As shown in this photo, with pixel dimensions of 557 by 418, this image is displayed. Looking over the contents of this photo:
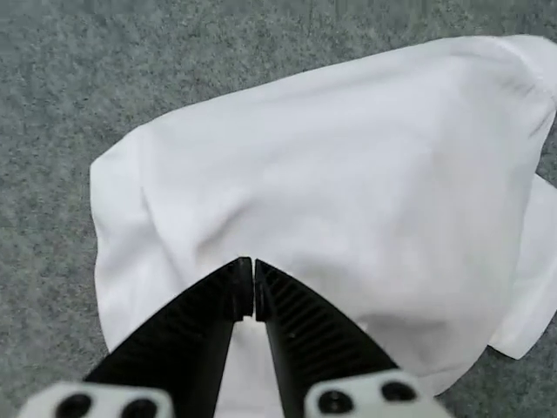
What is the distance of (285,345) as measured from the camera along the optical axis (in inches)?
3.66

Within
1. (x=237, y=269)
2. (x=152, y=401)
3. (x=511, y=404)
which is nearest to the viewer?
(x=152, y=401)

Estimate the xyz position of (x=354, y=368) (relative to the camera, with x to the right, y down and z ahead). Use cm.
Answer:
(1.8, 3.4, 8.3)

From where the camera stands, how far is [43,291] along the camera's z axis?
23.1 centimetres

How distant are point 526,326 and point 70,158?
0.268m

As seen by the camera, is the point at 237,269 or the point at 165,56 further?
the point at 165,56

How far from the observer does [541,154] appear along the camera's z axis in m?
0.243

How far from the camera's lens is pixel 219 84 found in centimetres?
24.5

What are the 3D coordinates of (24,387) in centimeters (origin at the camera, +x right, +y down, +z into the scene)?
(-13.9, 10.5, 22.5)

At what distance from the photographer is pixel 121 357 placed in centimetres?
8.6

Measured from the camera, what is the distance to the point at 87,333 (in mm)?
229

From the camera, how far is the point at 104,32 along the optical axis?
246mm

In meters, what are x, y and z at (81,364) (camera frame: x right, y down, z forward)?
(-0.107, 0.092, 0.227)

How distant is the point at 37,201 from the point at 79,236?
0.033 meters

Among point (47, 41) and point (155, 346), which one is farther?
point (47, 41)

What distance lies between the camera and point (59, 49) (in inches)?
9.64

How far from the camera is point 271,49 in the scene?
24.7 cm

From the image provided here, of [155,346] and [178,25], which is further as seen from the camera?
[178,25]

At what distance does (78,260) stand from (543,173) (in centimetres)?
28.3

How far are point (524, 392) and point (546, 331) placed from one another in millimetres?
38

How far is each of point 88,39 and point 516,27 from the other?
0.269 meters

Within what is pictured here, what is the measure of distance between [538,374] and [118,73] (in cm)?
30.8

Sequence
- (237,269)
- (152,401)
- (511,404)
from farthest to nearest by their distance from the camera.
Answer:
(511,404)
(237,269)
(152,401)
